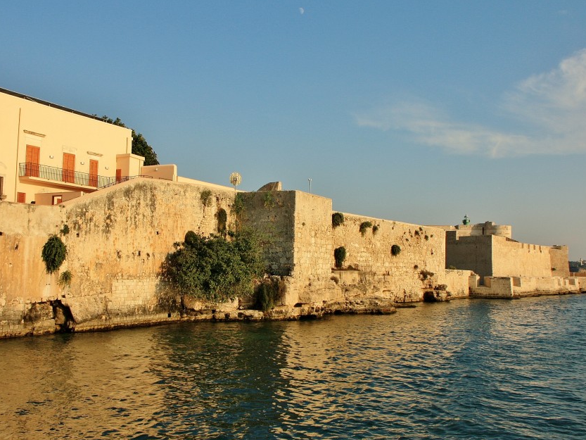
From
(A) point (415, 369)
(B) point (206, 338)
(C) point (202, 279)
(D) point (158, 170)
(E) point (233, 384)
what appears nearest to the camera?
(E) point (233, 384)

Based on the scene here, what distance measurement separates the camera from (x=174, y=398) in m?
10.3

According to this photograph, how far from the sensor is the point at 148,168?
2551 cm

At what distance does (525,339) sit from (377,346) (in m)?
6.26

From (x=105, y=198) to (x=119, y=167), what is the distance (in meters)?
6.74

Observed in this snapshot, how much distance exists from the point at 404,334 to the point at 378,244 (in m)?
10.3

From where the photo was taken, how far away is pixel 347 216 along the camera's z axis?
2685cm

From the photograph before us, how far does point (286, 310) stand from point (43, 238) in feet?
31.4

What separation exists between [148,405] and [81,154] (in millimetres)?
15908

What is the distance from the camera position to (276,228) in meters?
22.4

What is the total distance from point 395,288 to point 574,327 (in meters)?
9.16

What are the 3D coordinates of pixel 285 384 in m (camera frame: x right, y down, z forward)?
(-0.18, 3.68, 11.83)

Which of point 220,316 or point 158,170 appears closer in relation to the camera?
point 220,316

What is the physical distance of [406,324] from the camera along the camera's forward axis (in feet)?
70.5

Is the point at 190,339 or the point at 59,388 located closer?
the point at 59,388

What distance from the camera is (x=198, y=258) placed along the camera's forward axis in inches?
793

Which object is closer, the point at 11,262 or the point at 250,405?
the point at 250,405

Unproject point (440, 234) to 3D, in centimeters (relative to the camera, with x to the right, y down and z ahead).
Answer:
(932, 94, 3384)

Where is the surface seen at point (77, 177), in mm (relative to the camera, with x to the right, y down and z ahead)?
(-9322, -1819, 22626)

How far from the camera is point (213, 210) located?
21848mm

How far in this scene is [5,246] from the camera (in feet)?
51.1

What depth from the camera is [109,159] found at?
2430 cm

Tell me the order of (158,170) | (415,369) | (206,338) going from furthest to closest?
(158,170) > (206,338) > (415,369)
